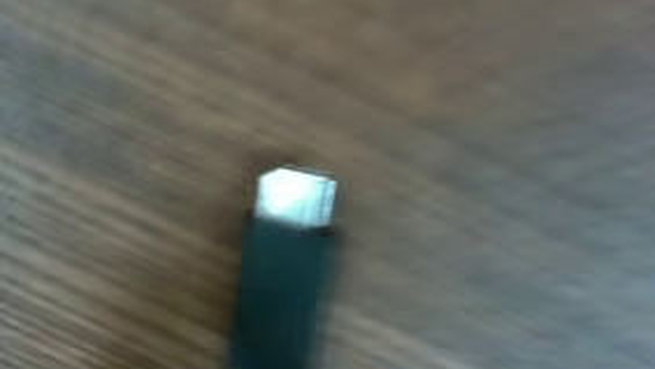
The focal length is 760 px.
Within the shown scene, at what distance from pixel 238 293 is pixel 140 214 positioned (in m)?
0.02

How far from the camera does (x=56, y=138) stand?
9.5 cm

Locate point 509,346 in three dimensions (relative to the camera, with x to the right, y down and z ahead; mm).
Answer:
(24, 22, 110)

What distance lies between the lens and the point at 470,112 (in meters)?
0.10

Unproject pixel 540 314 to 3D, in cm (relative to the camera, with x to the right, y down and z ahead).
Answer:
(2.7, 1.7, 10.9)

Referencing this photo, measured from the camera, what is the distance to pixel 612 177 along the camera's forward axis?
0.10m

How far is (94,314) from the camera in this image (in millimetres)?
103

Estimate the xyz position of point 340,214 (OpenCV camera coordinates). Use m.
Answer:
(0.001, 0.004, 0.102)

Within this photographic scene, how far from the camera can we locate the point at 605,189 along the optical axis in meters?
0.10

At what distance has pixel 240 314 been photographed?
0.10 metres

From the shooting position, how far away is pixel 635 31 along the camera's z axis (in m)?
0.10

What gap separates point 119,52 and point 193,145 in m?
0.01

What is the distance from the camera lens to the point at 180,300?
0.10m

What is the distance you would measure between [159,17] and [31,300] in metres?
0.04

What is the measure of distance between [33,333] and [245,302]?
0.03m

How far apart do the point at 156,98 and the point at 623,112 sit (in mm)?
58

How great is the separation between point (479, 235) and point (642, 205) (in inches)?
0.79

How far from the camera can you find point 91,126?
9.5 cm
